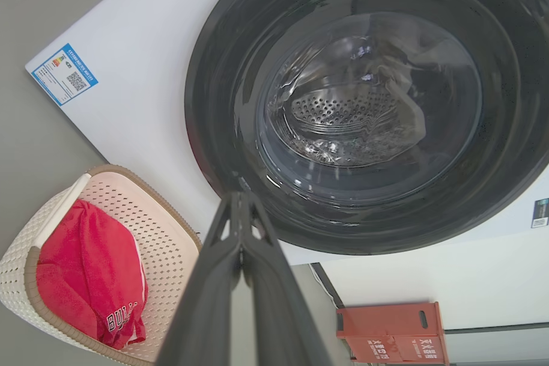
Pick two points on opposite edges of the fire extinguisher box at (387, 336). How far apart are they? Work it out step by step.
Real size ≈ 45.0 cm
Edge pixels: (345, 339), (444, 333)
Size in the image = √((444 - 345)² + (339 - 333)²) = 99 px
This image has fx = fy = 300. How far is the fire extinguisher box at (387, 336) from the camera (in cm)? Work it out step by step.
Distance from the camera = focal length · real size / size in the image = 300 · 45.0 / 99 = 136.4 cm
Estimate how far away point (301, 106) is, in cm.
45.6
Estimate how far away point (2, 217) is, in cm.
41.4
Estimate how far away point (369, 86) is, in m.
0.420
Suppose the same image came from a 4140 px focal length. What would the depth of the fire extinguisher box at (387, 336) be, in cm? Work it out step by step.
Distance from the camera = focal length · real size / size in the image = 4140 · 45.0 / 99 = 1881.8 cm
